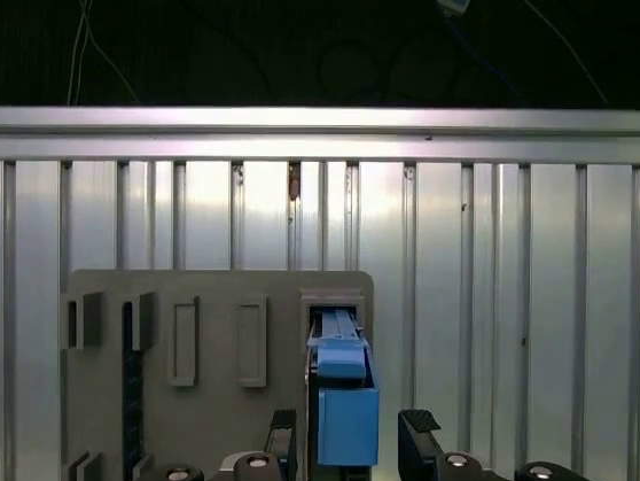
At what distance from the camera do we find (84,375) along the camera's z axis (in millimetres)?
307

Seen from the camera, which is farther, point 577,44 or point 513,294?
point 577,44

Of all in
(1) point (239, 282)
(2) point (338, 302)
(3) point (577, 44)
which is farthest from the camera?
(3) point (577, 44)

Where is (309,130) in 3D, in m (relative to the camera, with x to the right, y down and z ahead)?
(-0.008, -0.076, 0.319)

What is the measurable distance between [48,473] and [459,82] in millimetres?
1150

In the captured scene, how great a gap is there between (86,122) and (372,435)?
0.285 meters

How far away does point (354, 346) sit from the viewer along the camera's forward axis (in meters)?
0.168

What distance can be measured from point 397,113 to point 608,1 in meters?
1.197

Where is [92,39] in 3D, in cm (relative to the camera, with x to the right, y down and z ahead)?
(-58.6, -51.7, 117.5)

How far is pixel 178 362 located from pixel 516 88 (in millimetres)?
1142

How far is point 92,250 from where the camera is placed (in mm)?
316

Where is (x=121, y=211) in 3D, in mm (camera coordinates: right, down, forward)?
(-140, -20, 320)

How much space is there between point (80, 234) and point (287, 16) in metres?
1.014

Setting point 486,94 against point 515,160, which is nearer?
point 515,160

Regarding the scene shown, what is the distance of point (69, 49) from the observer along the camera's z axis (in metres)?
1.178

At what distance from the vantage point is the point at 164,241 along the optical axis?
0.316 meters

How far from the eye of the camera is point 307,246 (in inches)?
12.43

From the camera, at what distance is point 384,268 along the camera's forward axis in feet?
1.035

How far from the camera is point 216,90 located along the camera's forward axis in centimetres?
116.5

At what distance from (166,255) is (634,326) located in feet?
1.089

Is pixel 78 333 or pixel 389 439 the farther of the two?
pixel 389 439

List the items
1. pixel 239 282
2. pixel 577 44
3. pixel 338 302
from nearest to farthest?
1. pixel 338 302
2. pixel 239 282
3. pixel 577 44

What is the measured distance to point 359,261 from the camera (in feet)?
1.034
